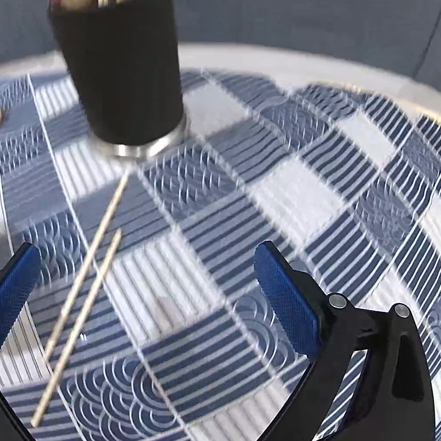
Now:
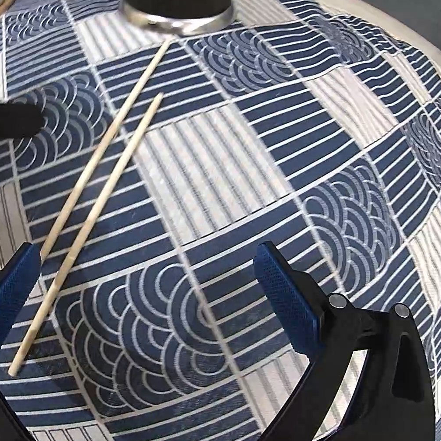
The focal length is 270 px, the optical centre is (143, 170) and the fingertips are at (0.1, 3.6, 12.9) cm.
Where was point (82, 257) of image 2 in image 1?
[72, 357]
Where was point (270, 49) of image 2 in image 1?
[217, 159]
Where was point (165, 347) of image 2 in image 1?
[131, 408]
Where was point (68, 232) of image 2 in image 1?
[61, 345]
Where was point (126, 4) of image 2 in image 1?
[92, 133]
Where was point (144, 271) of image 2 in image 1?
[114, 362]
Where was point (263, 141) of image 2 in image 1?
[202, 262]
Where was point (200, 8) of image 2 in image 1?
[153, 130]
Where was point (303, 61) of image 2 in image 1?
[248, 163]
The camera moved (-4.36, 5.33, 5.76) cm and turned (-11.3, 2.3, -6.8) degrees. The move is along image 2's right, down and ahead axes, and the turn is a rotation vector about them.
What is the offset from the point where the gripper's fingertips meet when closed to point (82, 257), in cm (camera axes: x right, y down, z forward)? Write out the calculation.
Same point in image 1: (72, 357)
Lens distortion: too large to triangulate
Depth: about 13.2 cm
Right of the camera: about -3.2 cm
Down from the camera: about 4.5 cm
Offset = (right, down, depth) - fingertips = (-3.2, 4.5, 13.2) - (0.1, 3.6, 12.9) = (-3.3, 0.9, 0.3) cm
Between the fingers? maybe
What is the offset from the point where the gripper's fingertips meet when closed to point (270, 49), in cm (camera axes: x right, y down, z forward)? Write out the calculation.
Same point in image 1: (217, 159)
Lens distortion: too large to triangulate
Depth: about 19.7 cm
Right of the camera: about 11.0 cm
Down from the camera: about -10.4 cm
Offset = (right, down, depth) - fingertips = (11.0, -10.4, 19.7) - (0.1, 3.6, 12.9) = (10.9, -14.0, 6.8) cm
Between the fingers? no
